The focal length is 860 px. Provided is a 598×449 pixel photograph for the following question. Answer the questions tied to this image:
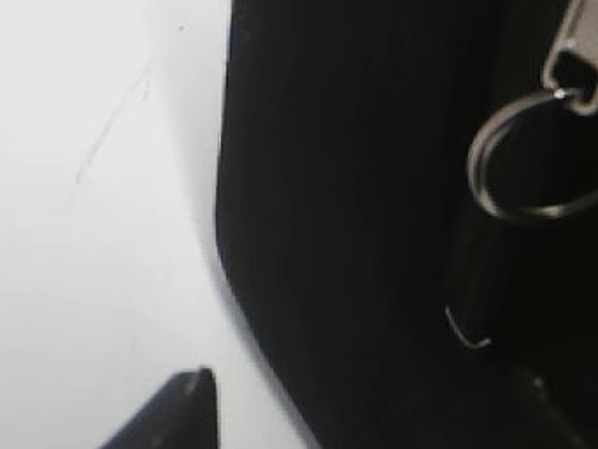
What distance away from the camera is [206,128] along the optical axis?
281 mm

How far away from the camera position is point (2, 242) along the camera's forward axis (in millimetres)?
254

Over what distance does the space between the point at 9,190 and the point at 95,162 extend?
0.026 meters

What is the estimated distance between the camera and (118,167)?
271 mm

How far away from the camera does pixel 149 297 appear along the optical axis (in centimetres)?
24.2

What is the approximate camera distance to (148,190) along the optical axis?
0.266 m

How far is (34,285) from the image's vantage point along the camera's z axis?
9.66 inches

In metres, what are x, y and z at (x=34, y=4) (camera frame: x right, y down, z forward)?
(-0.096, -0.080, 0.318)

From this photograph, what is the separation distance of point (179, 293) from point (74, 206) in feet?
0.153

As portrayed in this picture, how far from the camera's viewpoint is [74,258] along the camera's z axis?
0.250 metres

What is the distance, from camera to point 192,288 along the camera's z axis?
24.3 cm

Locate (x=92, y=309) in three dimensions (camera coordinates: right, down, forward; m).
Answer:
(-0.056, 0.023, 0.240)

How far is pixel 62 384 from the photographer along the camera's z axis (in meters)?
0.227

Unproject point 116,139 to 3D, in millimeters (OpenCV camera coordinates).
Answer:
(-58, -27, 279)

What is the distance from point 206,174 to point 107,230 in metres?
0.035
